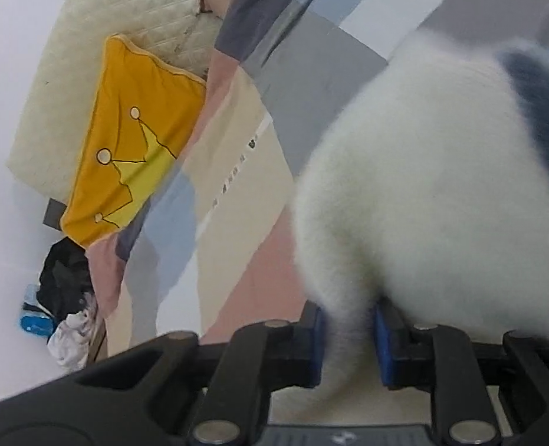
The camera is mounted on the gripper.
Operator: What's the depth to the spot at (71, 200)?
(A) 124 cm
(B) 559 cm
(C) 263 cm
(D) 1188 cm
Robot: A
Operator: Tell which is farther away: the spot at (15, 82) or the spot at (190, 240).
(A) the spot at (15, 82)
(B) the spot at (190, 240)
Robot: A
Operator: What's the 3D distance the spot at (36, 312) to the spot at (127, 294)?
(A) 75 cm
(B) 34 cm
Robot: A
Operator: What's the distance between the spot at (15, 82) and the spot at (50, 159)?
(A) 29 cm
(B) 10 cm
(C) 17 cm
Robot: A
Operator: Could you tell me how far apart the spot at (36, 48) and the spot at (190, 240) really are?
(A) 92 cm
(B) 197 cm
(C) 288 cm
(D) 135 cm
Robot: A
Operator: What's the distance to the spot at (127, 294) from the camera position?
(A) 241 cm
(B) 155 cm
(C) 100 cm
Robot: C
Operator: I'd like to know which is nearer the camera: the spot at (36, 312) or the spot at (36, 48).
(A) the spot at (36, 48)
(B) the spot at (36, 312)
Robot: A
